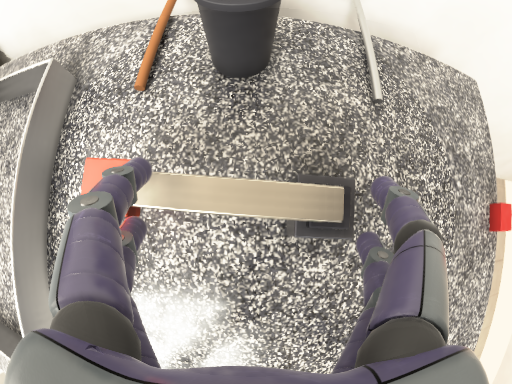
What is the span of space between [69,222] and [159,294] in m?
0.218

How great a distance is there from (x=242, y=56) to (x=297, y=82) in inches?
3.38

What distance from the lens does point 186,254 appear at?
0.253 metres

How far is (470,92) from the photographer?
0.300m

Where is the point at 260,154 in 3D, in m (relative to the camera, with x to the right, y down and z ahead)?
(0.005, -0.043, 0.268)

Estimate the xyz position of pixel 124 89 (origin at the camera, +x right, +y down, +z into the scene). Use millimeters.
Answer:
(-185, -144, 274)

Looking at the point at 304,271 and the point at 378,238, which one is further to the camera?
the point at 304,271

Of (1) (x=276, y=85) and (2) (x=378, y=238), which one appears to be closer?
(2) (x=378, y=238)

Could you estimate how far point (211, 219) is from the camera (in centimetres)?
25.8

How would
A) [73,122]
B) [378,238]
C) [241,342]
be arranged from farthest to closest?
[73,122] > [241,342] > [378,238]

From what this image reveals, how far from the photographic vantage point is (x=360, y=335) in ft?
0.267

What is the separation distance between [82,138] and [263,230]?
0.920 ft

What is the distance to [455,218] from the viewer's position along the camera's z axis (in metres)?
0.269

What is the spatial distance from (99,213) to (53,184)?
0.303 metres

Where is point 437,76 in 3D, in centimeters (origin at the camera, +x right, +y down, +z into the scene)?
(32.6, -20.8, 29.7)

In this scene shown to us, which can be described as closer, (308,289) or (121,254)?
(121,254)

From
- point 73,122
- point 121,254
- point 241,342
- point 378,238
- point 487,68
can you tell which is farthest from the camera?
point 487,68

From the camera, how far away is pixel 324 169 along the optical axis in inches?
10.59

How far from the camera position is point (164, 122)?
0.884 feet

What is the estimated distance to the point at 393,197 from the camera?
0.113m

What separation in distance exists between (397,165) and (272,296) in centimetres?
23.1

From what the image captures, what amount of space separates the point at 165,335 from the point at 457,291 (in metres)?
0.439

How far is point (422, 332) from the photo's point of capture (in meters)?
0.035
